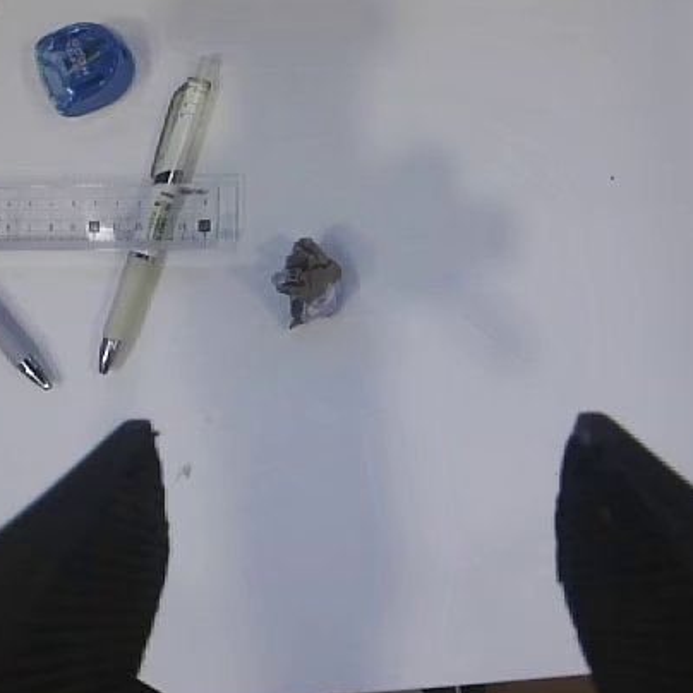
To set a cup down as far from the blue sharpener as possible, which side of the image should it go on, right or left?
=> right
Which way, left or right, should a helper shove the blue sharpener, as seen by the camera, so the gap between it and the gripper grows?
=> left
